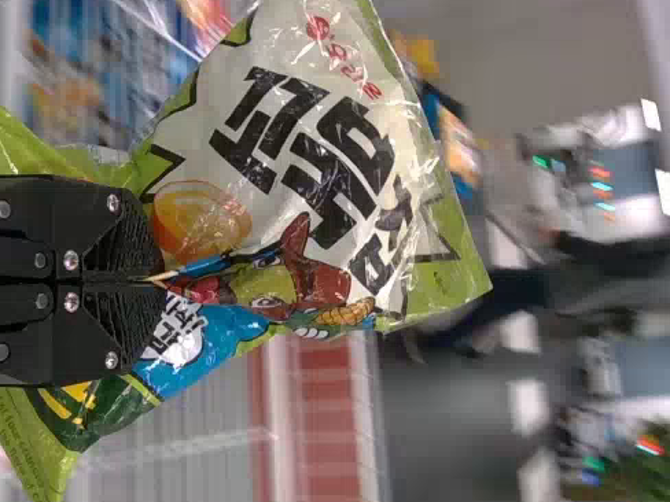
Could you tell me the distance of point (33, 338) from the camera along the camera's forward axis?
0.117 meters

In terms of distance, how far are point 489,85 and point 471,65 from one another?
5.28 inches

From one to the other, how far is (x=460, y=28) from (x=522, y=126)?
1.952ft

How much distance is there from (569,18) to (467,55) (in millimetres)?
313

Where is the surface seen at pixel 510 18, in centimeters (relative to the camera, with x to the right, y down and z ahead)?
(52.3, -69.6, 163.2)

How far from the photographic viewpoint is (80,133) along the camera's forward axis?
1.599ft

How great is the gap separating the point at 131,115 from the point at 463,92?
163.9 cm

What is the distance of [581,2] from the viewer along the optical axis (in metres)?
1.554

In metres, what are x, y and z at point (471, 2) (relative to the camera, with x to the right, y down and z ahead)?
(0.413, -0.754, 1.657)

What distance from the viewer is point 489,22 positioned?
1668mm

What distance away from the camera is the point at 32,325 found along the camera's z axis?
0.117 metres

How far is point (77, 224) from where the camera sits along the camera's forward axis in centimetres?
13.0

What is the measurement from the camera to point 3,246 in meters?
0.107

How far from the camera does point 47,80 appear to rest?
0.500 m

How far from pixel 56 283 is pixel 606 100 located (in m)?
2.209

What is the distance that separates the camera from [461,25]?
5.574 ft

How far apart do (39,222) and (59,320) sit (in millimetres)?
23

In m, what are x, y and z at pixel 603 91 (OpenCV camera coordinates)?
(0.959, -0.573, 1.932)
